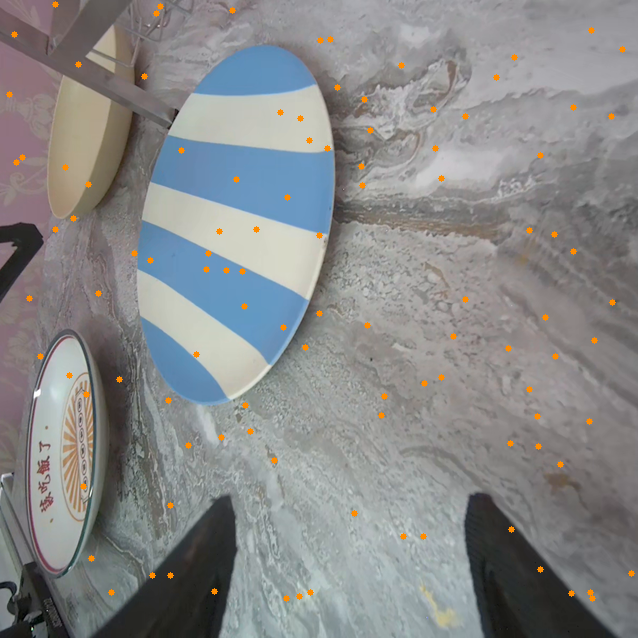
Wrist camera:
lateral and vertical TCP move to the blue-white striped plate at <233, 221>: Left by 0.068 meters / up by 0.034 meters
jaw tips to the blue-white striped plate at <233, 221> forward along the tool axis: 0.160 meters
